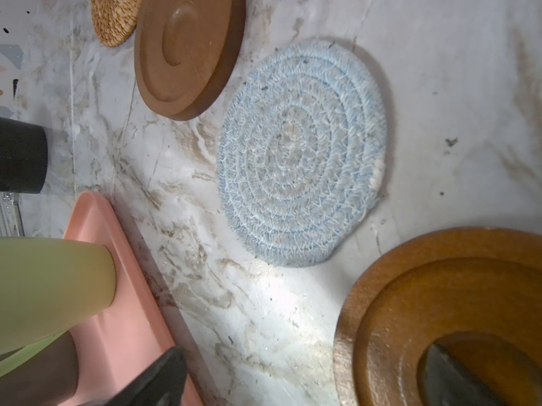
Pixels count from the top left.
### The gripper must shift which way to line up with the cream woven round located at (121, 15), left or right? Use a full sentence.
With the gripper as reference, the cream woven round located at (121, 15) sits to the left.

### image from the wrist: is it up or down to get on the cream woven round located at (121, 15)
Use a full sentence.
To point straight at the cream woven round located at (121, 15), the robot's hand shifts in its camera picture up.

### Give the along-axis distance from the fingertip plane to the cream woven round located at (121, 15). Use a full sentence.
Along the tool axis, the cream woven round located at (121, 15) sits beyond the tool tip by 21.1 centimeters.

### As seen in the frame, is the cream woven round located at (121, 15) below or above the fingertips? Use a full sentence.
In the frame, the cream woven round located at (121, 15) is above the fingertips.

